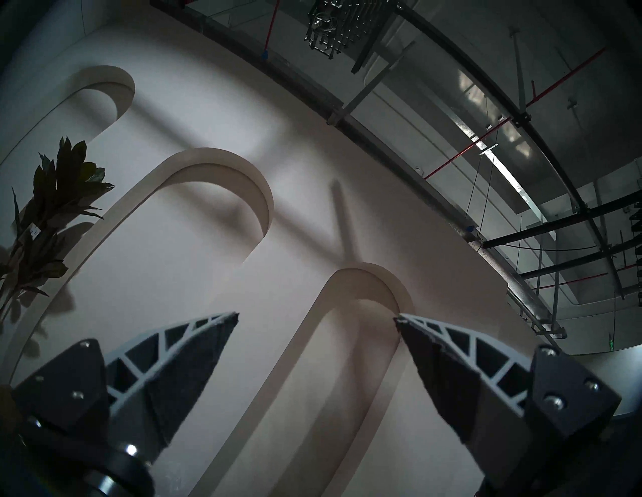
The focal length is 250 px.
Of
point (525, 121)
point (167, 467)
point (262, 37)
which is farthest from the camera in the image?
point (262, 37)

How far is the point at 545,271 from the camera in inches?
110.04

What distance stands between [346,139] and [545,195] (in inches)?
149.52

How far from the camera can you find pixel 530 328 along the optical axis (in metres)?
2.558

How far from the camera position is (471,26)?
2.067m

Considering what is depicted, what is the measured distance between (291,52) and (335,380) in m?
3.477

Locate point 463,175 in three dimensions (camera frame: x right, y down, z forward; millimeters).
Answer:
(2143, -1045, 3381)

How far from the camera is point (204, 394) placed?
3.795 feet

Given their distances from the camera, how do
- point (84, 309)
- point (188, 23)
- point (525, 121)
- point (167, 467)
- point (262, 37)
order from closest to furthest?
point (167, 467) → point (84, 309) → point (525, 121) → point (188, 23) → point (262, 37)

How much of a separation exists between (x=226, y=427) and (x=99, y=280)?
3.639 feet

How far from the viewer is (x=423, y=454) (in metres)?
1.447

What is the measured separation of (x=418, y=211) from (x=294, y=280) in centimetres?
129.1

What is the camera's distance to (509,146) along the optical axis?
306.0cm

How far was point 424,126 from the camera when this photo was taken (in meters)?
3.268

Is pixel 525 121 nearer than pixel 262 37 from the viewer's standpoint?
Yes

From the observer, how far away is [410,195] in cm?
211.5

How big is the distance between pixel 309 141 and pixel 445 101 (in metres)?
2.188

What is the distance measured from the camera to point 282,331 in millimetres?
1395

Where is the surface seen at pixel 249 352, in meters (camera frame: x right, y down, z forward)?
(-0.374, 0.578, 1.300)

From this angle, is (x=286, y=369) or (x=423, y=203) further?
(x=423, y=203)

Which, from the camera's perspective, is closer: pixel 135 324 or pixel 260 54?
pixel 135 324

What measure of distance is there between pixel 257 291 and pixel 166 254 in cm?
63.0

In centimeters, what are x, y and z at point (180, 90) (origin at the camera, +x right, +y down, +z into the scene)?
(-100.7, -115.1, 159.6)
